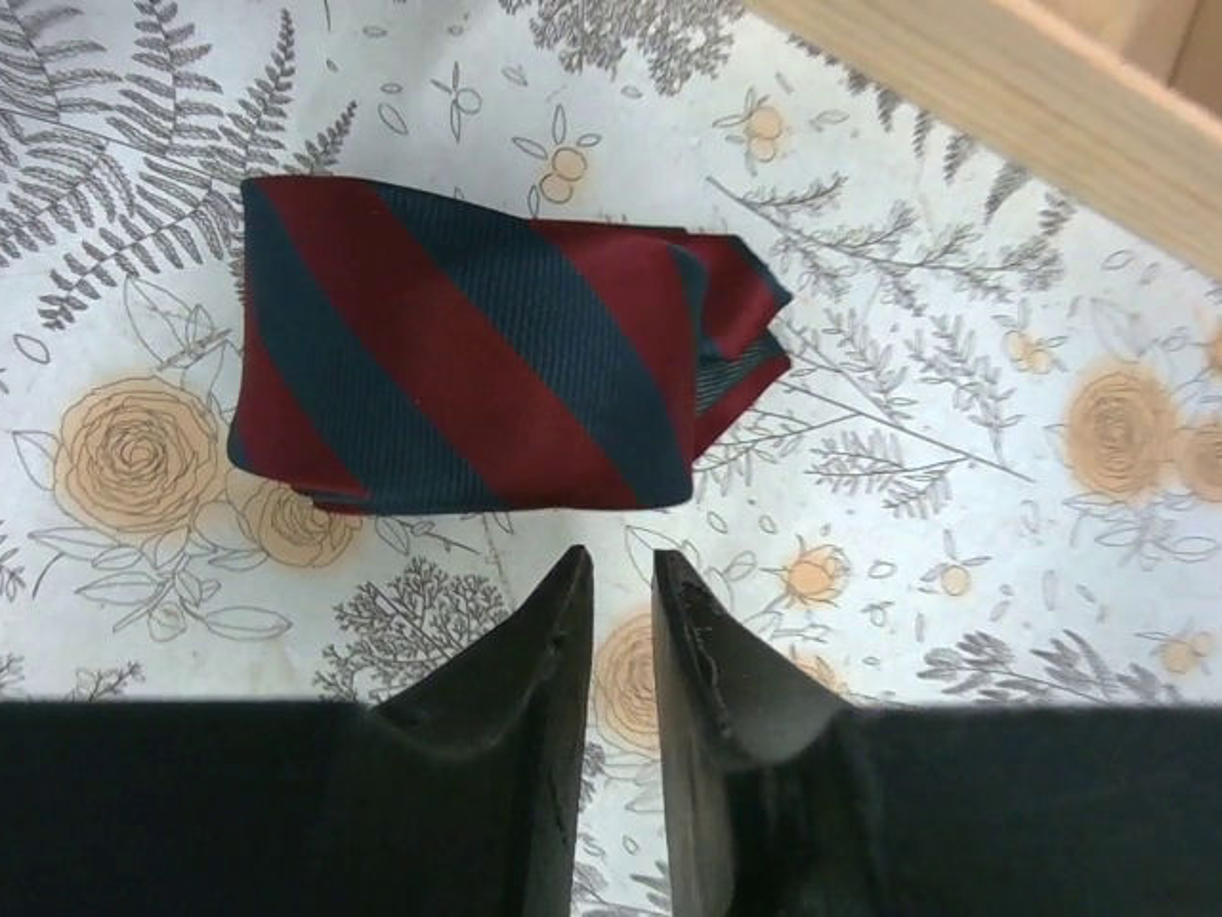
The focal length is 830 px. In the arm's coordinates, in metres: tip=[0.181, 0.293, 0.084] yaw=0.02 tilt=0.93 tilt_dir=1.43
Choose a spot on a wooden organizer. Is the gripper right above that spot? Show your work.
Wooden organizer: at (1089, 71)
Going straight down, the gripper lands at: (564, 545)
Error right in the picture ≈ 0.131 m
Error up in the picture ≈ 0.123 m
Picture right, in the arm's axes = (cos(yaw), sin(yaw)) = (cos(0.02), sin(0.02)) = (1.000, 0.020)
Picture up, in the arm's axes = (-sin(yaw), cos(yaw)) = (-0.020, 1.000)
Move = error right × picture right + error up × picture up = 0.131 × (1.000, 0.020) + 0.123 × (-0.020, 1.000) = (0.129, 0.126) m
Goal = tip + move = (0.181, 0.293) + (0.129, 0.126) = (0.310, 0.419) m
Length of the move = √(0.129² + 0.126²) = 0.180 m
Lined up (within 0.02 m)? 0.180 ≥ 0.02, so no
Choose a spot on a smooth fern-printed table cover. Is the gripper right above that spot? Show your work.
Smooth fern-printed table cover: at (1068, 491)
Going straight down, the gripper lands at: (564, 545)
Error right in the picture ≈ 0.164 m
Error up in the picture ≈ 0.015 m
Picture right, in the arm's axes = (cos(yaw), sin(yaw)) = (cos(0.02), sin(0.02)) = (1.000, 0.020)
Picture up, in the arm's axes = (-sin(yaw), cos(yaw)) = (-0.020, 1.000)
Move = error right × picture right + error up × picture up = 0.164 × (1.000, 0.020) + 0.015 × (-0.020, 1.000) = (0.164, 0.018) m
Goal = tip + move = (0.181, 0.293) + (0.164, 0.018) = (0.345, 0.311) m
Length of the move = √(0.164² + 0.018²) = 0.165 m
Lined up (within 0.02 m)? 0.165 ≥ 0.02, so no
